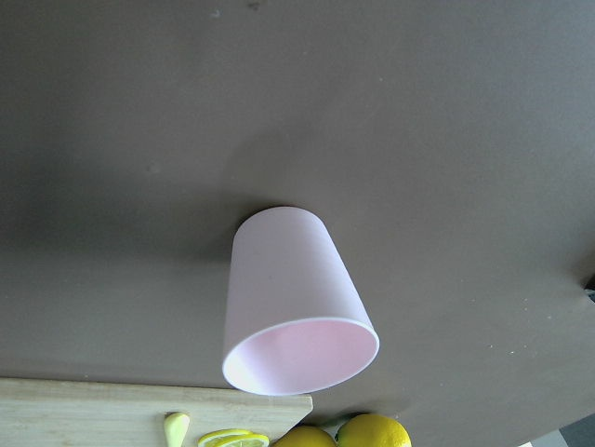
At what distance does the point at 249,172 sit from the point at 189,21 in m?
0.080

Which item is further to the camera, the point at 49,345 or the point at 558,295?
the point at 558,295

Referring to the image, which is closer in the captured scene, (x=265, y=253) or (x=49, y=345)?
(x=265, y=253)

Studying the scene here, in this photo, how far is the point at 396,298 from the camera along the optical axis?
0.341m

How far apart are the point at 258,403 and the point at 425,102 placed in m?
0.326

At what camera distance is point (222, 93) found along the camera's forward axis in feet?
0.629

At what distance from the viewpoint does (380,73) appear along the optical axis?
7.74 inches

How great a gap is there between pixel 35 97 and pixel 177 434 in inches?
13.26

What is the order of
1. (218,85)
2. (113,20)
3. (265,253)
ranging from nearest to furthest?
(113,20) < (218,85) < (265,253)

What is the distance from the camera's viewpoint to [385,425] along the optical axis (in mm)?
497

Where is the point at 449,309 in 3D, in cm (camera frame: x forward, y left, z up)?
(36.7, -12.9, -7.5)

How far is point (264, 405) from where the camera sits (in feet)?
1.369

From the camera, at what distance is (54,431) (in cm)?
38.0

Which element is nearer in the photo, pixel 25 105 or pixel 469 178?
pixel 25 105

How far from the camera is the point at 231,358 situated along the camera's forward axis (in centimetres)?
20.4

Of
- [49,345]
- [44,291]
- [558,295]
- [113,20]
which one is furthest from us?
[558,295]

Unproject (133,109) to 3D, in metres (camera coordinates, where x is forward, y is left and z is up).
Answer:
(0.191, 0.073, 0.050)

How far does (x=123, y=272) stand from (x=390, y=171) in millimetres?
173

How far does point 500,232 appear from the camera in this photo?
29.9cm

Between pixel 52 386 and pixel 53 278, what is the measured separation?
13.5 cm

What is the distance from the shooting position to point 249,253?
0.741 ft

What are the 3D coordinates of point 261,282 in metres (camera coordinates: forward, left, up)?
(0.205, 0.018, -0.029)

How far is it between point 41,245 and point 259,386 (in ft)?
0.474
